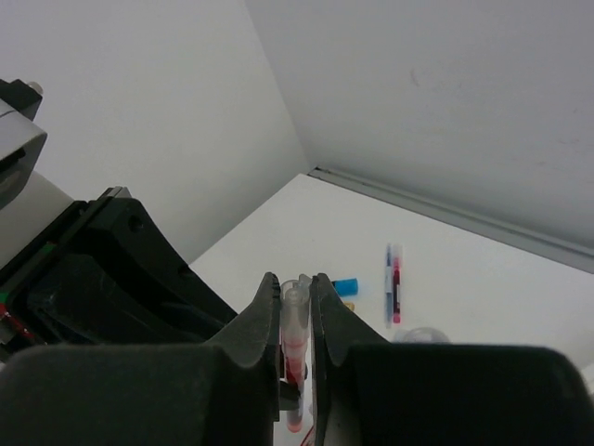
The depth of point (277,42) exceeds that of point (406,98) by 15 centimeters.
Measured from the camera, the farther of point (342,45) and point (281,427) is point (342,45).
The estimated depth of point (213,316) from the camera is 17 centimeters.
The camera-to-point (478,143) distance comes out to 54 centimeters.
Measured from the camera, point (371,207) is 68 centimeters away.
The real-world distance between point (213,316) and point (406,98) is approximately 53 centimeters.
